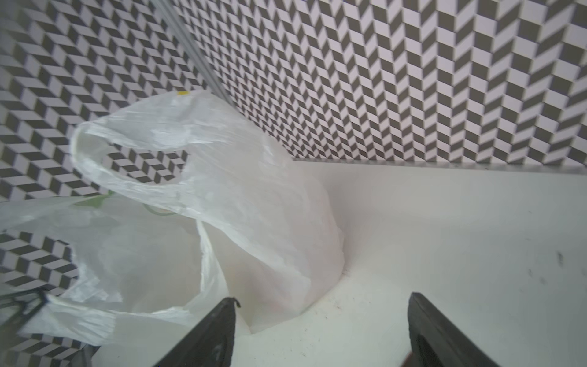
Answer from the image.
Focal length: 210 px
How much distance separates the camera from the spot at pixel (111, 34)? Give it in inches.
roughly 18.7 in
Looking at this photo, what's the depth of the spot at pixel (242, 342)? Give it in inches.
roughly 13.8 in
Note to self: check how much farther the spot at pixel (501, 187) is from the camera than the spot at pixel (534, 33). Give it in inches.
roughly 2.9 in
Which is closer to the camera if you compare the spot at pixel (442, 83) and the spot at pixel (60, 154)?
the spot at pixel (442, 83)
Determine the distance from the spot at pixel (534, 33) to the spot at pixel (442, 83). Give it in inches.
roughly 4.4 in
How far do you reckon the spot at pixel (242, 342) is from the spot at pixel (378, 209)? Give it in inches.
roughly 13.1 in
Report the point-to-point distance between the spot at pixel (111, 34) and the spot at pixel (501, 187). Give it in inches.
roughly 33.6 in
